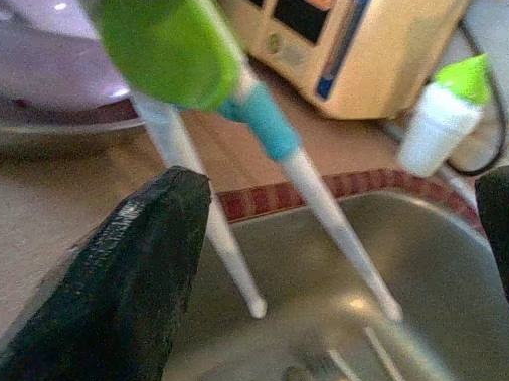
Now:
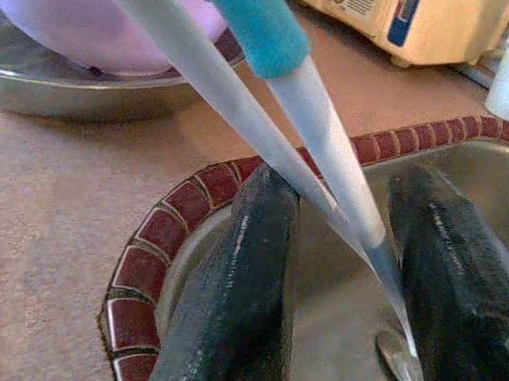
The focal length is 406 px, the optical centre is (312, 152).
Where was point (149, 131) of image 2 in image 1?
[72, 168]
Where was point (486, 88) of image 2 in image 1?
[398, 144]
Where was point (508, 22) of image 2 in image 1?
[422, 86]
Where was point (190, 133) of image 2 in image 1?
[114, 172]
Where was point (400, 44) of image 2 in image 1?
[325, 98]
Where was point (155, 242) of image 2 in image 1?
hidden
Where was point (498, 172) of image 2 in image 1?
[403, 220]
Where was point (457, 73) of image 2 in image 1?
[376, 126]
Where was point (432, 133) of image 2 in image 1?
[344, 183]
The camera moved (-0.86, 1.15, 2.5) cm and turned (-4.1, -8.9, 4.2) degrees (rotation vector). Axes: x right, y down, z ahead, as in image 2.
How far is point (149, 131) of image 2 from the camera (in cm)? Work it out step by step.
Match in image 1: (72, 168)
Lens distortion: small
Without the rotation = (72, 168) rotated by (4.1, 8.9, -4.2) degrees = (151, 153)
Disparity in y = 153 - 131 = 22 px
Pixels from centre = 153 - 152 = 1 px
Depth = (focal length * move down - pixels from centre * move ahead) / disparity = (406 * 1.15 - 1 * 2.5) / 22 = (466.9 - 2.5) / 22 = 464.4 / 22 = 21.1 cm
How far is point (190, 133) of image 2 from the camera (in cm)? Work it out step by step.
Match in image 1: (114, 172)
Lens distortion: small
Without the rotation = (114, 172) rotated by (4.1, 8.9, -4.2) degrees = (188, 154)
Disparity in y = 154 - 133 = 21 px
Pixels from centre = 154 - 152 = 2 px
Depth = (focal length * move down - pixels from centre * move ahead) / disparity = (406 * 1.15 - 2 * 2.5) / 21 = (466.9 - 5) / 21 = 461.9 / 21 = 22.0 cm
